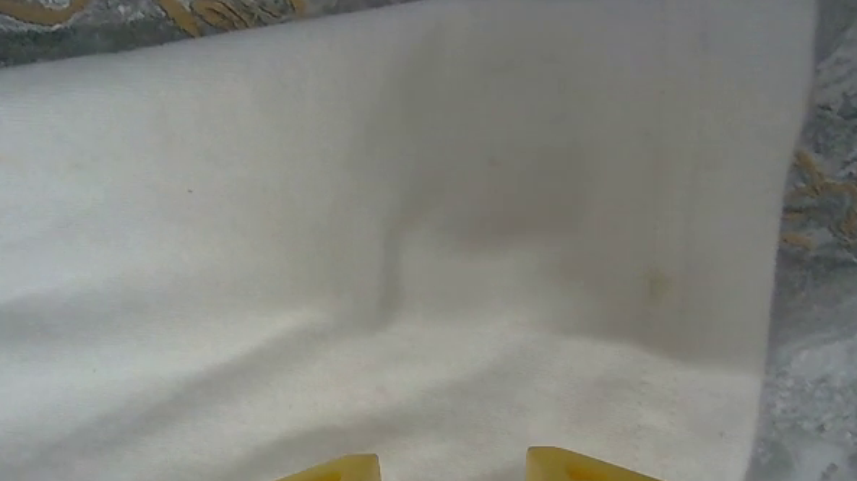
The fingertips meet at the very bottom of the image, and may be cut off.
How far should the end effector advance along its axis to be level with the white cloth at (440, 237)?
That'd be 33 millimeters.
